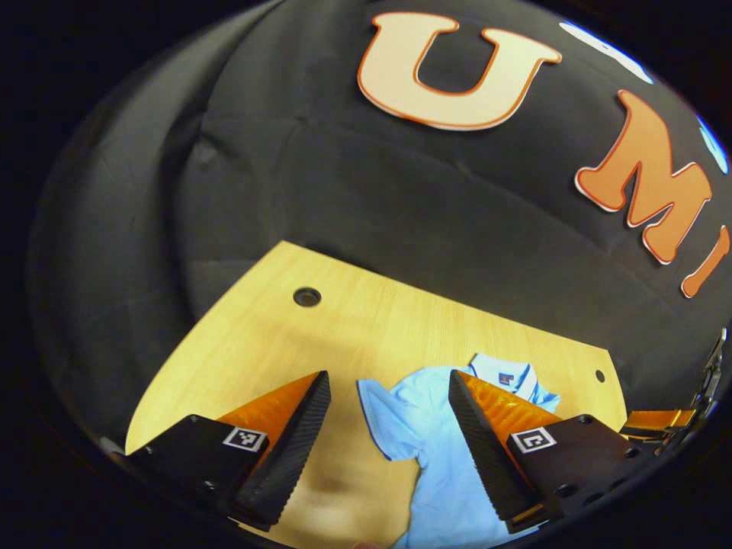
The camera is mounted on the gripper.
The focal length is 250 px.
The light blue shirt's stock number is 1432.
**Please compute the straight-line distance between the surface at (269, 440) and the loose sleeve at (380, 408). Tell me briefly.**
Estimated: 12.1 in.

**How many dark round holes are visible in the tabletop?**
There are two dark round holes in the tabletop.

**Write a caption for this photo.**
A gripper reaches over a light blue collared shirt on a wooden table.

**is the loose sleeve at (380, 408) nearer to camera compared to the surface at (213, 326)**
Yes.

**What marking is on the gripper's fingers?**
black and white square tags

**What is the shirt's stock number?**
The shirt's stock number is 1432.

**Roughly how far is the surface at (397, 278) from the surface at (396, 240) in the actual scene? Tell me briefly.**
Roughly 4.5 in.

